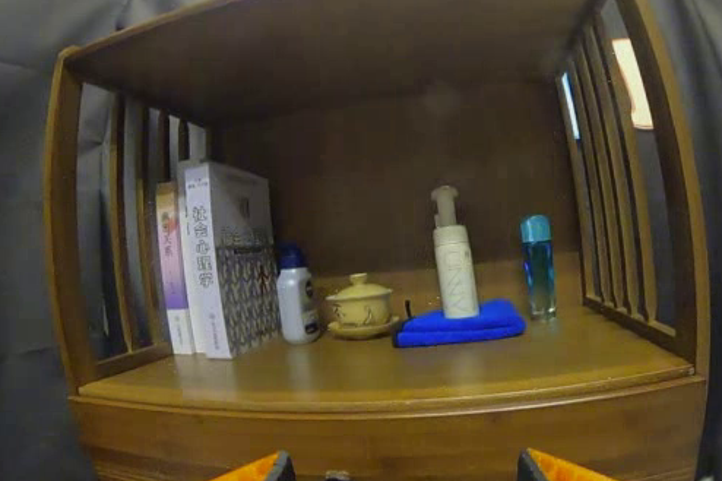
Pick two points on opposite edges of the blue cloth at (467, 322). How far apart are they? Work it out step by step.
Physical size ≈ 13.1 cm
Edge pixels: (398, 332), (519, 315)
Size in the image = √((519 - 398)² + (332 - 315)²) = 122 px
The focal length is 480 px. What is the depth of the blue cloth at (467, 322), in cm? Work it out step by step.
Depth = focal length · physical size / size in the image = 480 · 13.1 / 122 = 51.5 cm
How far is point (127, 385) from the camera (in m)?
0.39
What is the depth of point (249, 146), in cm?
70.6
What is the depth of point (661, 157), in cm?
30.5
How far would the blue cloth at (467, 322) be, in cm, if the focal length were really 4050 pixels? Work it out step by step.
Depth = focal length · physical size / size in the image = 4050 · 13.1 / 122 = 434.9 cm
